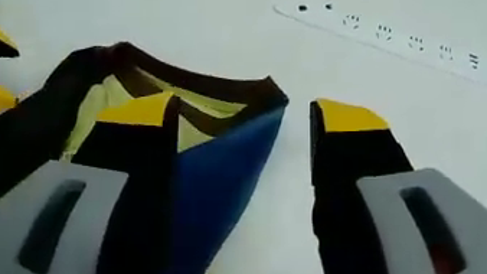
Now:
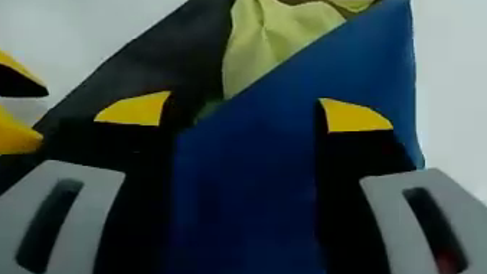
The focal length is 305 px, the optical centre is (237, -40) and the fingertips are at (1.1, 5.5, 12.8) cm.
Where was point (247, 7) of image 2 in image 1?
[95, 103]
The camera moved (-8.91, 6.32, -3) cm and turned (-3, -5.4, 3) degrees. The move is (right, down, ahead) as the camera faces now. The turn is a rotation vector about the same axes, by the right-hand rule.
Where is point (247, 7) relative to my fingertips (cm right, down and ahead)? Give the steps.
In image 1: (95, 103)
Lens distortion: too large to triangulate
Depth by eye ~ 23.6 cm
Right of the camera = (x - centre x) * depth / focal length = (247 - 237) * 23.6 / 305 = 0.8 cm
Down from the camera = (y - centre y) * depth / focal length = (7 - (-40)) * 23.6 / 305 = 3.6 cm
Offset = (right, down, depth) - fingertips = (0.8, 3.6, 23.6) - (1.1, 5.5, 12.8) = (-0.3, -1.9, 10.8) cm
Would the fingertips close on that exact spot? no
